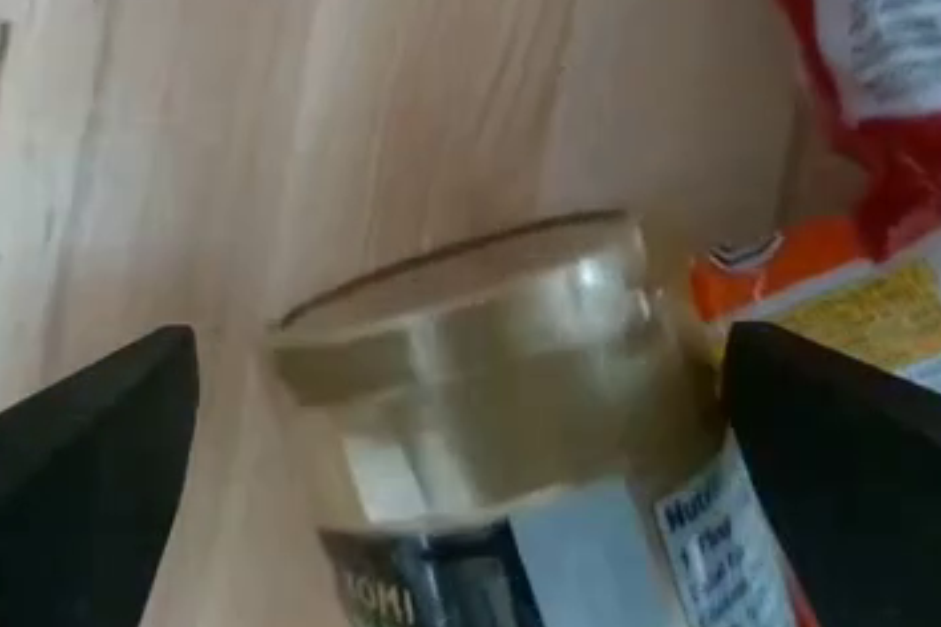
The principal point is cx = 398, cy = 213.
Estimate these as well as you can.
Input: Where does the small jar lie, in inches, relative to the point between the gripper's closed fingertips? Use camera axes x forward, y right, z up.
Output: -0.7, 0.2, -0.6
